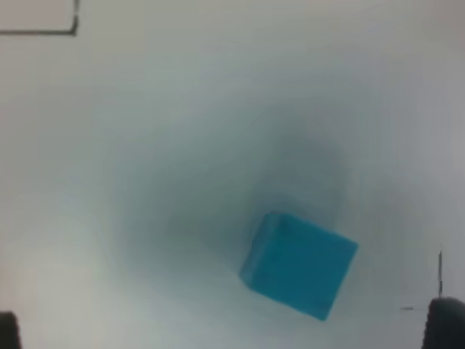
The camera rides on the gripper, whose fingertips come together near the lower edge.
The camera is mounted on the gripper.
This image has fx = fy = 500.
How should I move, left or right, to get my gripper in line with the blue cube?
Right
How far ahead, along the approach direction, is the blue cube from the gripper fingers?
0.109 metres
